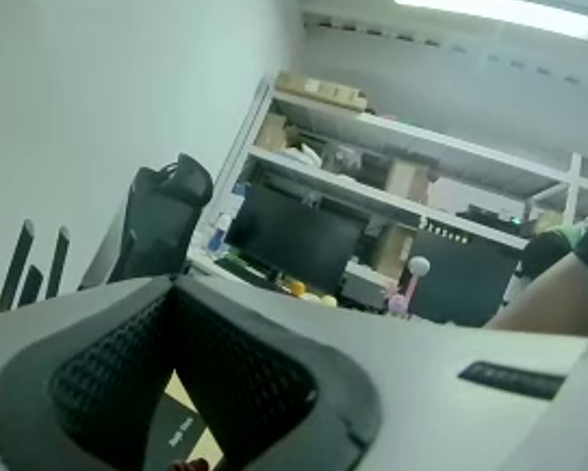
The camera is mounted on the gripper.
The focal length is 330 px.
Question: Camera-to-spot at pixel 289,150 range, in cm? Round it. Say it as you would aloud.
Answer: Two hundred twelve centimetres

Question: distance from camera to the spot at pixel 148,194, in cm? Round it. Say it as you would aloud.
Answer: One hundred four centimetres

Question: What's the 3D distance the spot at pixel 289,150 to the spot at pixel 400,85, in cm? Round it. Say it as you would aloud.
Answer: One hundred twenty-six centimetres

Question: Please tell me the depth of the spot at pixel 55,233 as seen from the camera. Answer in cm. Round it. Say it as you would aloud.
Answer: Seventy-four centimetres

